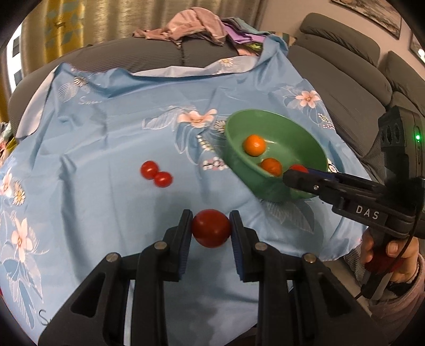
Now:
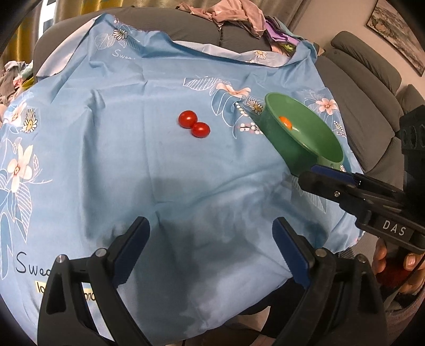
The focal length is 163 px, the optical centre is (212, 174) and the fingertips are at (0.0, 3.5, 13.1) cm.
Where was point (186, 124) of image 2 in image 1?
[149, 175]
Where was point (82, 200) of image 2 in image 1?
[73, 270]
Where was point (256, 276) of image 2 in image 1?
[234, 314]
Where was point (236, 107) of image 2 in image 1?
[198, 141]
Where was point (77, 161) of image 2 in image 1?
[62, 233]
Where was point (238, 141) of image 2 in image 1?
[203, 182]
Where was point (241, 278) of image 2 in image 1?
[218, 319]
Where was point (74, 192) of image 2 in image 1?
[67, 261]
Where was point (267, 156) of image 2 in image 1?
[235, 195]
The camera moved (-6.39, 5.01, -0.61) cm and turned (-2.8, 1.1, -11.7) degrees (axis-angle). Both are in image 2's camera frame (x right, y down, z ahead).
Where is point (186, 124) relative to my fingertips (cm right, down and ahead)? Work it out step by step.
In image 1: (149, 175)
Lens distortion: too large to triangulate
Depth ≈ 25.6 cm
Right of the camera ≈ -4.3 cm
Down from the camera ≈ -8.2 cm
From the fingertips = (right, down, depth) − fingertips = (-4.3, -8.2, 25.6) − (0.0, 3.5, 13.1) = (-4.3, -11.7, 12.5) cm
Between the fingers? no
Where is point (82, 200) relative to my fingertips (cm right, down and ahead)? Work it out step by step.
In image 1: (73, 270)
Lens distortion: too large to triangulate
Depth ≈ 12.5 cm
Right of the camera ≈ -13.3 cm
Down from the camera ≈ 2.7 cm
From the fingertips = (right, down, depth) − fingertips = (-13.3, 2.7, 12.5) − (0.0, 3.5, 13.1) = (-13.3, -0.8, -0.6) cm
Between the fingers? no
